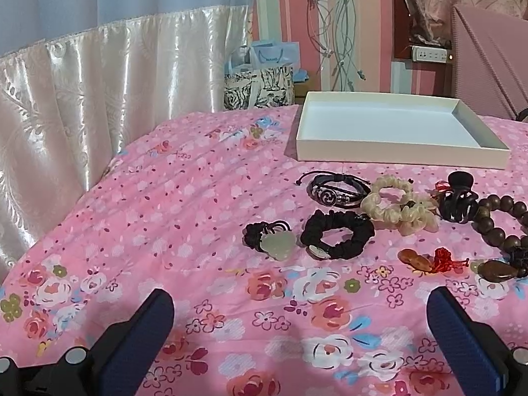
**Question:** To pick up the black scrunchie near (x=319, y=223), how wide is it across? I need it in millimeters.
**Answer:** 71

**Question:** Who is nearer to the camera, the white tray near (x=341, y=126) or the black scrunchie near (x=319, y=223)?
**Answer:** black scrunchie

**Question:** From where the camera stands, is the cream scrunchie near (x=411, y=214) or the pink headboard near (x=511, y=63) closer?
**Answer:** cream scrunchie

